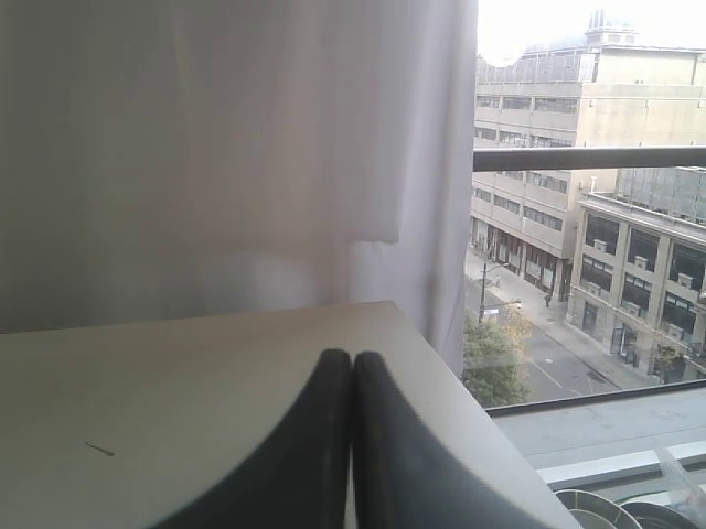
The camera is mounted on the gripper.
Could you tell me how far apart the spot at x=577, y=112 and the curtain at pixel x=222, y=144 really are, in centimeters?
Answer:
Around 68.2 centimeters.
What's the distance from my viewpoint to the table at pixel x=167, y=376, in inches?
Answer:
The depth is 23.5 inches.
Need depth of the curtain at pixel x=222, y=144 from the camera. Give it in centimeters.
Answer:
67.2 centimeters or so.
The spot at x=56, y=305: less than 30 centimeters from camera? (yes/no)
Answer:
no
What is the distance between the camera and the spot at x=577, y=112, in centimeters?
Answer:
I'd say 101.3 centimeters.
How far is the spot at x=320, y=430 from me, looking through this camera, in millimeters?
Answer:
81 millimeters from the camera.
